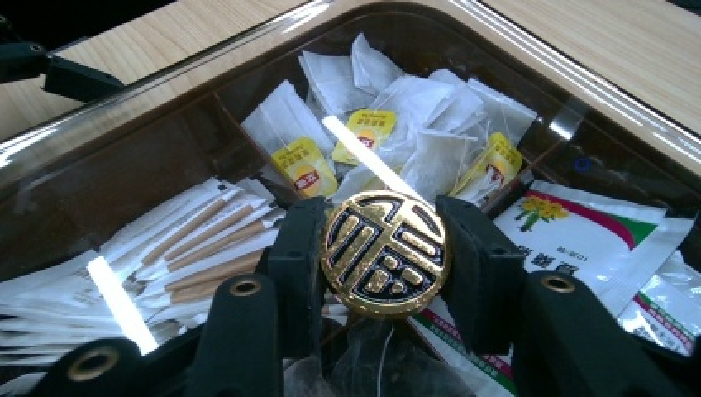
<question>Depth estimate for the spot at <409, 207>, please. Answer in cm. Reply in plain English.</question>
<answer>In this image, the depth of the spot at <409, 207> is roughly 9 cm.</answer>
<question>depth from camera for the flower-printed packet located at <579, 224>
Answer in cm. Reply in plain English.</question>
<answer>Looking through the camera, the flower-printed packet located at <579, 224> is about 16 cm away.</answer>
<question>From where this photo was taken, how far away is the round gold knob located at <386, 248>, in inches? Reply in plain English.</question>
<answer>Measured from the camera, the round gold knob located at <386, 248> is 3 in away.</answer>
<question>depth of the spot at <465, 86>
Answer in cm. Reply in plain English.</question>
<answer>From the lens, the spot at <465, 86> is about 18 cm away.</answer>
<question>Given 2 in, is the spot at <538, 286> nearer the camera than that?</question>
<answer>Nope</answer>
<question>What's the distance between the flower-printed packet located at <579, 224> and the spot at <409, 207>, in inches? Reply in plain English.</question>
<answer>Taking depth into account, the flower-printed packet located at <579, 224> and the spot at <409, 207> are 4 in apart.</answer>
